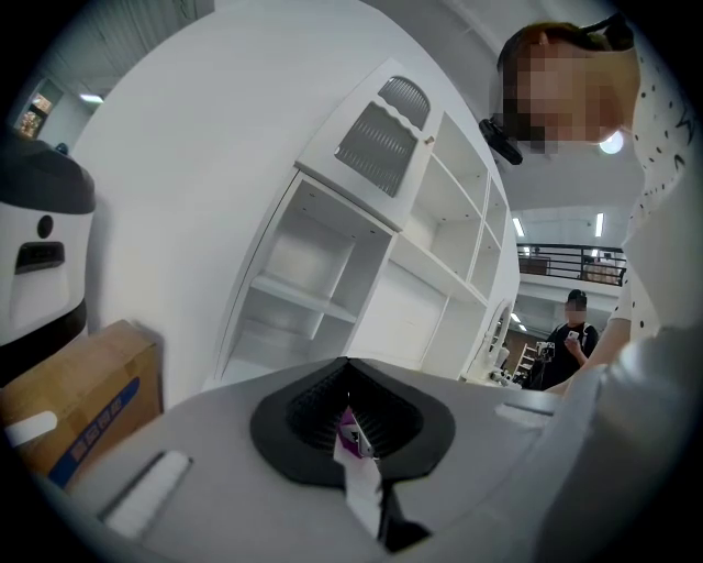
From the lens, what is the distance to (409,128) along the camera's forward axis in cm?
37.5

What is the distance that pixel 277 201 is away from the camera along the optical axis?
0.962ft

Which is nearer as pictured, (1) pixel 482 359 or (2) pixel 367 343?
(2) pixel 367 343

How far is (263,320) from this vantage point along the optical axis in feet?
1.684

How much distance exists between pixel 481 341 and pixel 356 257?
155.6 centimetres

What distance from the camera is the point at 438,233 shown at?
2.553 feet

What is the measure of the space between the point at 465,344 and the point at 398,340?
1.165ft

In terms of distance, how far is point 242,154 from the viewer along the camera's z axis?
0.426 m

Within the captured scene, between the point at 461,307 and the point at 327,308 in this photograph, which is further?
the point at 461,307

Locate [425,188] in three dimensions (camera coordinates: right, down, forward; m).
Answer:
(0.309, -0.368, 0.605)

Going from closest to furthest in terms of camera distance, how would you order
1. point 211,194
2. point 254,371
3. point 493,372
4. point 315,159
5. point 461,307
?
point 315,159 → point 254,371 → point 211,194 → point 461,307 → point 493,372

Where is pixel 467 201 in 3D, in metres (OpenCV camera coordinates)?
(0.466, -0.302, 0.550)

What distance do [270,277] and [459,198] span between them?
737 mm

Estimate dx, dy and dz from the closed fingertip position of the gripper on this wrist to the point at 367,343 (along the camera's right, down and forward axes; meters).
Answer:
(0.065, 0.248, 0.603)

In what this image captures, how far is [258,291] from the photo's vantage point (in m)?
0.501

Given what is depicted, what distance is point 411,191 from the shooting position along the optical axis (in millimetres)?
397

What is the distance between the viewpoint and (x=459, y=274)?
0.608 m

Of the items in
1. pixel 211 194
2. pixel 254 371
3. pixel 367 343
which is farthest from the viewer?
pixel 367 343

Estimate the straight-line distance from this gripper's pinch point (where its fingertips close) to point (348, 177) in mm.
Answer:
345

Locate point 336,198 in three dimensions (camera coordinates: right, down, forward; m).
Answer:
(-0.032, -0.171, 0.339)

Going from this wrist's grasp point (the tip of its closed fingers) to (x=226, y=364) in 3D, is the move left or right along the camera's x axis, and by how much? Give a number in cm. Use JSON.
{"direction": "left", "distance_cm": 31.0}

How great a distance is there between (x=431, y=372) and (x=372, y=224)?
0.877 metres

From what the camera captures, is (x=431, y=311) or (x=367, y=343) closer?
(x=367, y=343)

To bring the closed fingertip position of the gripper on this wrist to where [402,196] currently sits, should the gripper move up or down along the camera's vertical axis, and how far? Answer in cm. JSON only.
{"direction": "up", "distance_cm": 26.0}

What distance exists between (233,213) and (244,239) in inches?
3.64

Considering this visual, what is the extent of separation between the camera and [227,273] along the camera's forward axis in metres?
0.470

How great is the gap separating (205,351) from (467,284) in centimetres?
102.3
